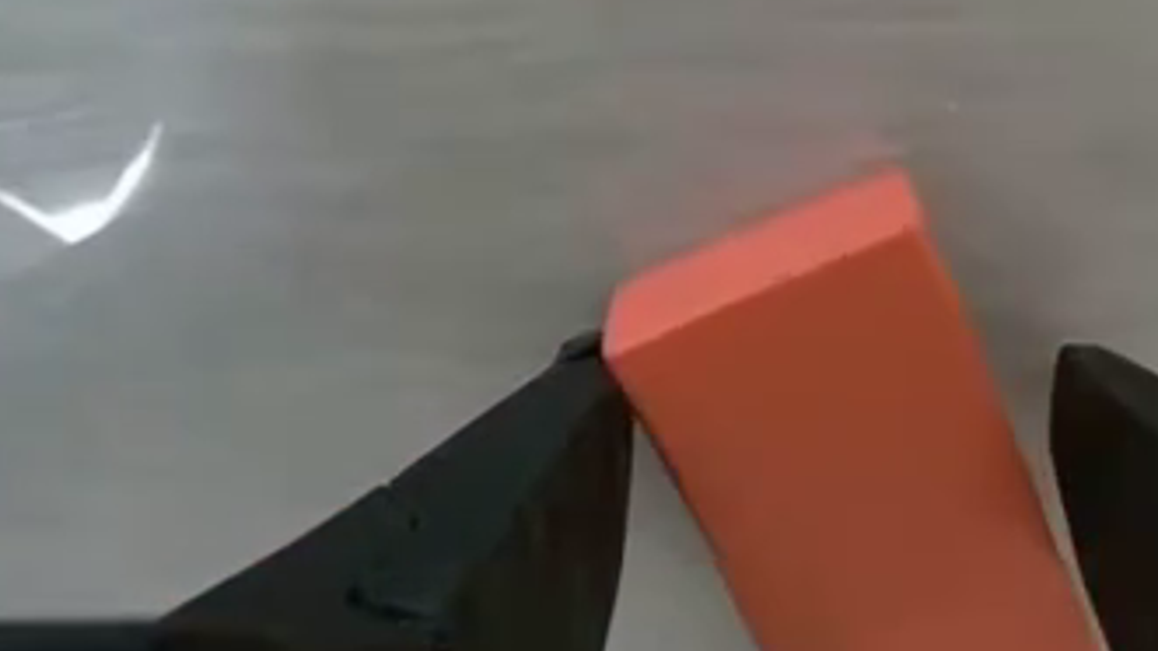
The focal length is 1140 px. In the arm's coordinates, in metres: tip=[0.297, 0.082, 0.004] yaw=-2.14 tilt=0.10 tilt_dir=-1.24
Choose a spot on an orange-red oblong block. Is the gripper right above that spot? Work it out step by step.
Orange-red oblong block: pixel (858, 498)
Spot straight below the gripper: (849, 390)
Offset right in the image ≈ -0.001 m
Offset up in the image ≈ -0.003 m
Image right, in the arm's axes = (cos(yaw), sin(yaw)) = (cos(-2.14), sin(-2.14)) = (-0.539, -0.842)
Image up, in the arm's axes = (-sin(yaw), cos(yaw)) = (0.842, -0.539)
Move = offset right * image right + offset up * image up = -0.001 * (-0.539, -0.842) + (-0.003) * (0.842, -0.539) = (-0.002, 0.002) m
New position = tip + move = (0.297, 0.082) + (-0.002, 0.002) = (0.295, 0.084) m
Length of the move = sqrt((-0.002)^2 + 0.002^2) = 0.003 m
Lined up (within 0.02 m)? 0.003 < 0.02, so yes
